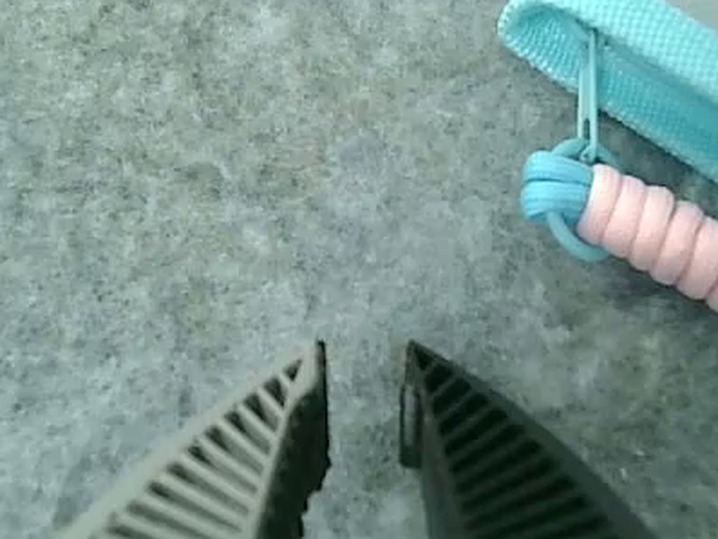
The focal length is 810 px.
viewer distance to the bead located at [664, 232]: 14 centimetres.
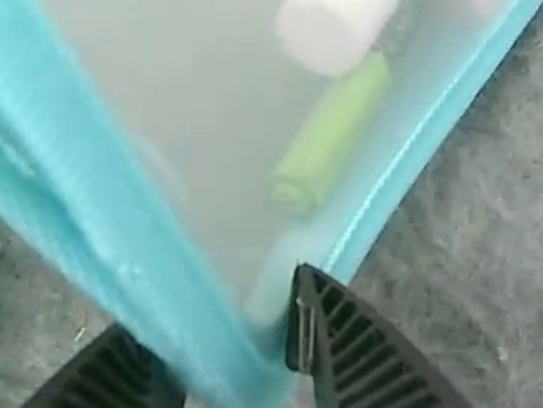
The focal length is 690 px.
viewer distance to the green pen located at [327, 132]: 15 centimetres.
